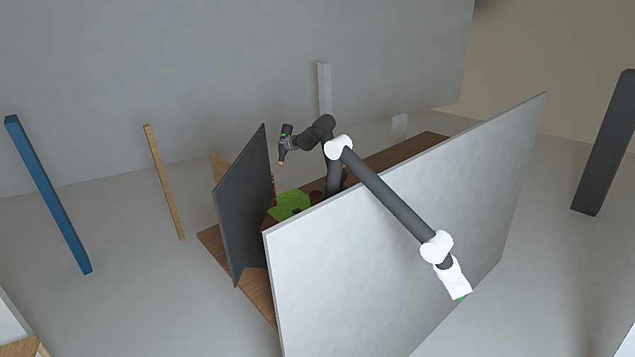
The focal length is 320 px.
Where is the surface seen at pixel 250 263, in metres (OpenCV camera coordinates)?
(-0.279, 0.353, 1.353)

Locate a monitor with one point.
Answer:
(245,205)

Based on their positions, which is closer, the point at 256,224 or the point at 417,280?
the point at 256,224

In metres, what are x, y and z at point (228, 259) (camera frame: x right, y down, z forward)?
(-0.290, 0.264, 1.058)

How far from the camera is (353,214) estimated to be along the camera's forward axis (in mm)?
1058

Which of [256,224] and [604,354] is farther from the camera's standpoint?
[604,354]

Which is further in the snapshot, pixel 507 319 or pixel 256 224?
pixel 507 319

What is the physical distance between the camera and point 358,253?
1161 millimetres

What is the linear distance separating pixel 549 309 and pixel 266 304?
197.0 centimetres

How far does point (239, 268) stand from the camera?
3.758ft

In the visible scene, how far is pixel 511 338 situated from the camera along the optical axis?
1.943m

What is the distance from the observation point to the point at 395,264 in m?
1.377

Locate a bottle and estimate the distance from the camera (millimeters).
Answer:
(282, 148), 1775 millimeters

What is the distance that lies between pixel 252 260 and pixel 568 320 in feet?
6.660

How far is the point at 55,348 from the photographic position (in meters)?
2.046

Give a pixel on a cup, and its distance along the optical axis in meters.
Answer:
(315,197), 1.678 meters

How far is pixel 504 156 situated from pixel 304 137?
1.112m

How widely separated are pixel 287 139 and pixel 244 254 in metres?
0.715

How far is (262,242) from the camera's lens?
1.467m

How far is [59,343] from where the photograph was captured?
207.6 cm
